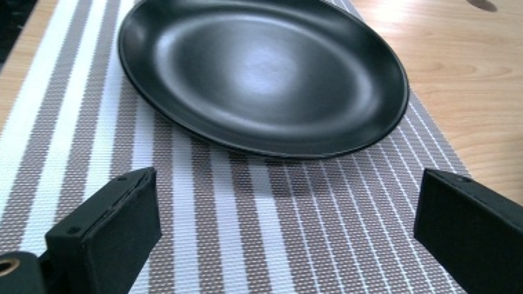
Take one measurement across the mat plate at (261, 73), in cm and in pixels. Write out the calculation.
Real span ≈ 19.2 cm
Opposite edges: (130, 79), (406, 79)
Span in pixels = 406 - 130 = 276 px
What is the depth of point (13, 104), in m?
0.181
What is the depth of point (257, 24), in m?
0.278
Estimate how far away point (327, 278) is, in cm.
15.2
